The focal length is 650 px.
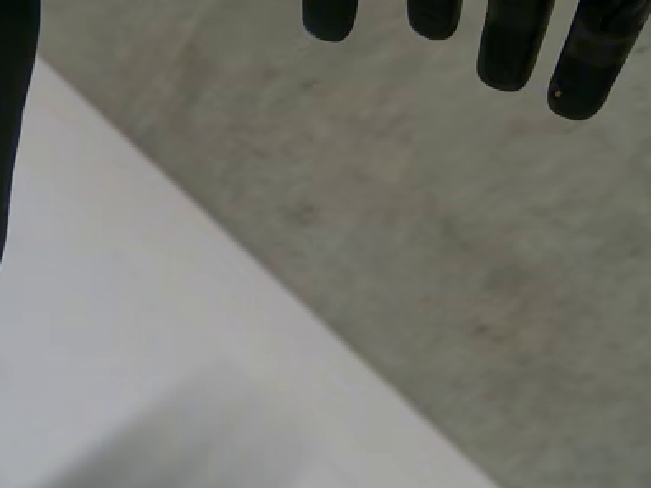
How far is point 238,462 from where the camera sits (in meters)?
0.441

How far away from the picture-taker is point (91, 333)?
43.5cm

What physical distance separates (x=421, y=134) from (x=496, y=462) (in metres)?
0.322

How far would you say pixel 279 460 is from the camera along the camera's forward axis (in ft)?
1.534

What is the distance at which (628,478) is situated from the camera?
1.936ft

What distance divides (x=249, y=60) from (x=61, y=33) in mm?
221

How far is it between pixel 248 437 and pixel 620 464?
353mm

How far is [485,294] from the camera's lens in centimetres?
60.3

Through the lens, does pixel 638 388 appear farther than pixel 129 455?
Yes

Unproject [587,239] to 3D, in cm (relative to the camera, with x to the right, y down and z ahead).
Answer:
(22.6, -0.3, 56.7)

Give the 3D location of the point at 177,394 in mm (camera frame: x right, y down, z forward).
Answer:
(-104, 106, 449)

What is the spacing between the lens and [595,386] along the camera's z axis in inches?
23.05

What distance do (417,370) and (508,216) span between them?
172mm

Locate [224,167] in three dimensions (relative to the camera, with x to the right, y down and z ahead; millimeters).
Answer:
(-102, -78, 661)

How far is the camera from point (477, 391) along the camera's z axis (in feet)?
2.034

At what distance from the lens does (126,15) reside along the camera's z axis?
0.664m

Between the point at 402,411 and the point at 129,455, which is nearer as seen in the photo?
the point at 129,455

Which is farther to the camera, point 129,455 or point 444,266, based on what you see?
point 444,266

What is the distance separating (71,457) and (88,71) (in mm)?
459

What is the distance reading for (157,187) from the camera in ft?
2.108

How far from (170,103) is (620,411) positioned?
1.715 ft
